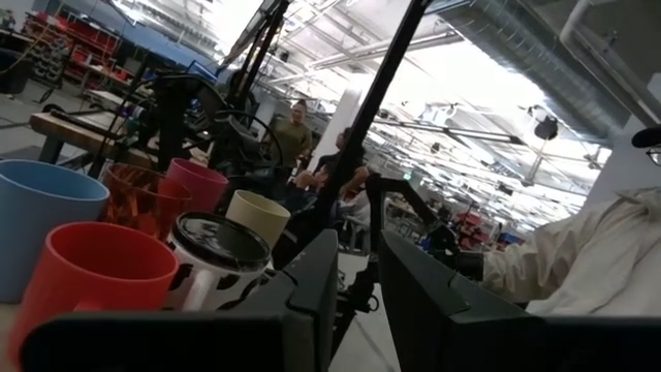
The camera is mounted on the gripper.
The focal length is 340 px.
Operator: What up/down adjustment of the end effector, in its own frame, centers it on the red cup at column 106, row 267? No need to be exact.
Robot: 96 mm down
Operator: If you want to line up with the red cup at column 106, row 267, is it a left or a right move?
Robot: Left
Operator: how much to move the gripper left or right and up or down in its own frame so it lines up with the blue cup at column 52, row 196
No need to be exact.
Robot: 222 mm to the left; 35 mm down
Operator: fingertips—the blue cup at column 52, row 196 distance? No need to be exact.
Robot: 262 mm
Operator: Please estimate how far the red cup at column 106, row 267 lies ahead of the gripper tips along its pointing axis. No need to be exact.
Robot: 134 mm
